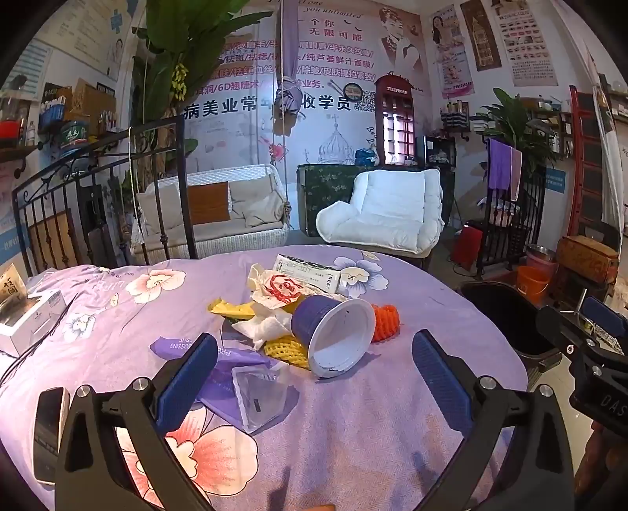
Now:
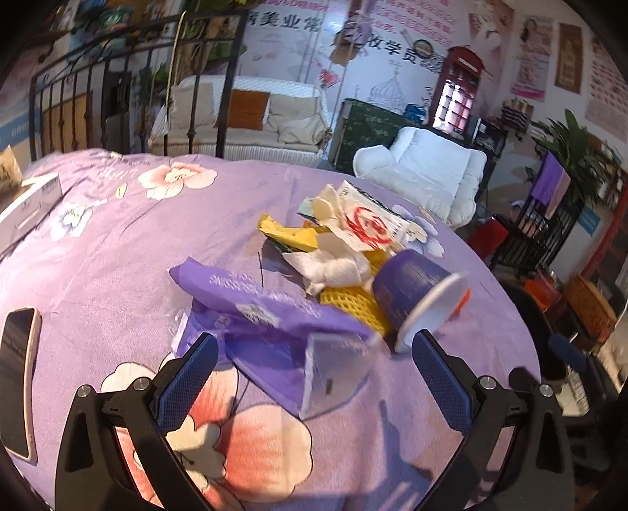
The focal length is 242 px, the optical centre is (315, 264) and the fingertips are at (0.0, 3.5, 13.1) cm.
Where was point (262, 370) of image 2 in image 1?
[218, 402]
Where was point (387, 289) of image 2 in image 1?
[297, 332]
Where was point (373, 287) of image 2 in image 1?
[293, 333]
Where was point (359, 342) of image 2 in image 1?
[268, 370]
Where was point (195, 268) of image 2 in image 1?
[163, 341]
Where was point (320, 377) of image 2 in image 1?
[248, 398]
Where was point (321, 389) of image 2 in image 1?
[252, 407]
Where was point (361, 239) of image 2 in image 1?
[279, 299]
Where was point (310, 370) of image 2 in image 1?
[239, 394]
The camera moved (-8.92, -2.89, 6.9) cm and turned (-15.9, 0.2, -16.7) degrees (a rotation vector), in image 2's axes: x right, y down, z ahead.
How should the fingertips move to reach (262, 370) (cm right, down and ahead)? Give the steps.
In image 1: (218, 402)
Lens distortion: too large to triangulate
Depth ≈ 15.7 cm
Right of the camera ≈ -3.8 cm
Down from the camera ≈ 7.5 cm
Offset = (right, down, depth) − fingertips = (-3.8, 7.5, 15.7) − (0.0, 3.5, 13.1) = (-3.8, 4.0, 2.6) cm
Between the fingers? no
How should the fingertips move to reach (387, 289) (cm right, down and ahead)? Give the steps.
In image 1: (297, 332)
Lens distortion: small
Without the rotation = (297, 332) rotated by (15.9, -0.2, 16.7) degrees = (288, 256)
Shift in x = 288 − 387 = -99 px
Pixels from centre = 288 − 315 = -27 px
Depth = (focal length × move right − pixels from centre × move ahead) ÷ shift = (242 × (-8.92) − (-27) × 6.9) ÷ (-99) = (-2158.64 − (-186.3)) ÷ (-99) = -1972.34 ÷ (-99) = 19.9 cm
Right of the camera ≈ 6.2 cm
Down from the camera ≈ 2.1 cm
Offset = (right, down, depth) − fingertips = (6.2, 2.1, 19.9) − (0.0, 3.5, 13.1) = (6.2, -1.4, 6.8) cm
Between the fingers? no
